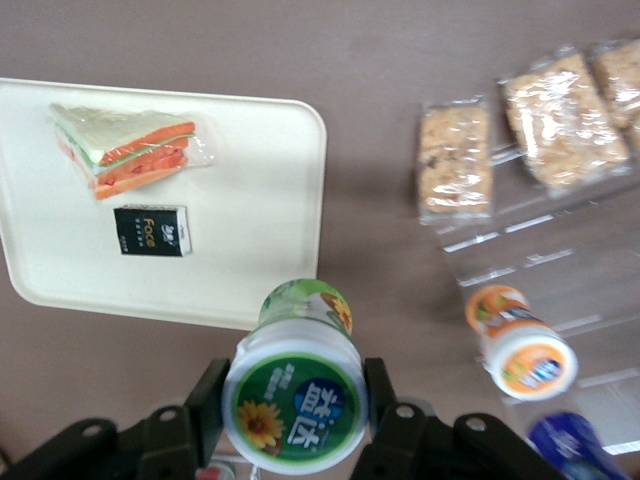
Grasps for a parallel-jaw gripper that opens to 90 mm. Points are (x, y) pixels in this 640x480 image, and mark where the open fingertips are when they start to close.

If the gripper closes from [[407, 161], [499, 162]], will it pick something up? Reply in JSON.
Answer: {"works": true}

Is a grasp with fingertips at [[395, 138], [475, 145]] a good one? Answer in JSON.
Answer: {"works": false, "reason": "finger_hits_object"}

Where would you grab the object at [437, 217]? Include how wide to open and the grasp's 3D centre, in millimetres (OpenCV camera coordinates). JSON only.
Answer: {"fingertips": [[407, 160], [499, 164]], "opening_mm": 85, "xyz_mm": [122, -74, 365]}

